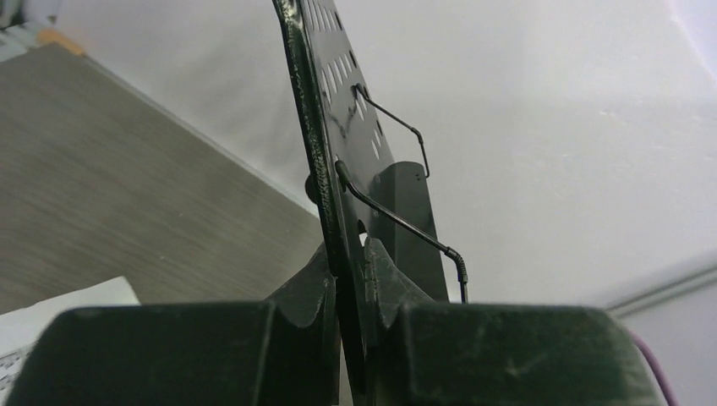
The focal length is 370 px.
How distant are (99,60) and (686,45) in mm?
841

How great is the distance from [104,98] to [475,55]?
52.9 cm

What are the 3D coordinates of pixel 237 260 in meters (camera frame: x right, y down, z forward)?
(-0.168, 0.077, 0.506)

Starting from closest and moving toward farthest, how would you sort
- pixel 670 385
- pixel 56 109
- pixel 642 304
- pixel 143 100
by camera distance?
pixel 56 109, pixel 143 100, pixel 670 385, pixel 642 304

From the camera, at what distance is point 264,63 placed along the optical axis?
0.541 metres

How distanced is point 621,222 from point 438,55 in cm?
46.4

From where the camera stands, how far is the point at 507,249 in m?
0.725

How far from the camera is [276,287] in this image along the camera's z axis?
20.62 inches

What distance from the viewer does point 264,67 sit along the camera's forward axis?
0.544 meters

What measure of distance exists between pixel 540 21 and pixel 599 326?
56.4 centimetres

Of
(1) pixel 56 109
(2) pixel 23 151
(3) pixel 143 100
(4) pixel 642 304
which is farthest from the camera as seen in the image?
(4) pixel 642 304

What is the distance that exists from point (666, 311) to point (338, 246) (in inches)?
36.57

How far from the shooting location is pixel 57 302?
341 millimetres

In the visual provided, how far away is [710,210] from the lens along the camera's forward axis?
630 mm

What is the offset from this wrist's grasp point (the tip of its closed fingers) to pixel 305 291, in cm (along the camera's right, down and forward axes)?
(-1.1, 0.4, -5.8)

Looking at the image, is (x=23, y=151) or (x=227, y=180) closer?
(x=23, y=151)

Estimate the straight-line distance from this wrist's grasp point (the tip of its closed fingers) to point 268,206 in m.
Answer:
0.482

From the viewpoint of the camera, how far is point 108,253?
0.399 m

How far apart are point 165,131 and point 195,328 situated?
601 millimetres

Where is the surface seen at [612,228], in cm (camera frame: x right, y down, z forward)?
(47.5, 4.3, 67.5)

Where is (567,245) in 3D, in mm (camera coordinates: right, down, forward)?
(410, 78, 709)

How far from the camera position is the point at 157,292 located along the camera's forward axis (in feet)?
1.345

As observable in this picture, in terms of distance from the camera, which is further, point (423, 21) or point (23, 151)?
point (423, 21)

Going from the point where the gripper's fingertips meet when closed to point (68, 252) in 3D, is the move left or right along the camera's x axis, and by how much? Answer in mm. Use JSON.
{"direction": "left", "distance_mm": 297}

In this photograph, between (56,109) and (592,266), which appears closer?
(56,109)

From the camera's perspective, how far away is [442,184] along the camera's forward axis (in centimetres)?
64.4

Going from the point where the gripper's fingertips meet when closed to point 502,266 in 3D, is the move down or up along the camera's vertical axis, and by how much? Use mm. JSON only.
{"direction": "down", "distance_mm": 107}
